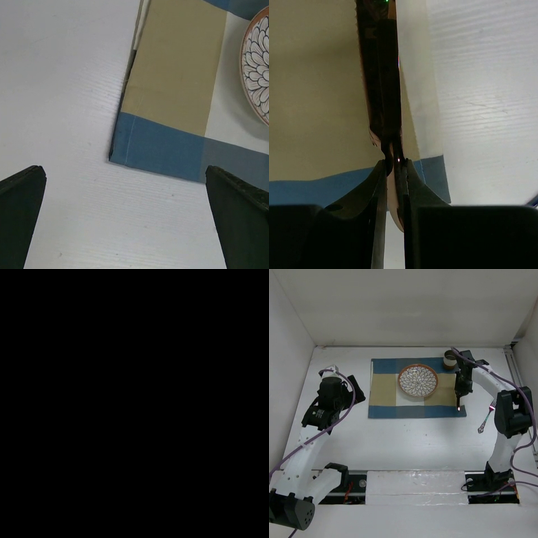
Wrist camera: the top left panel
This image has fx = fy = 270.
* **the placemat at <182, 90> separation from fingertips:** 25.5 centimetres.
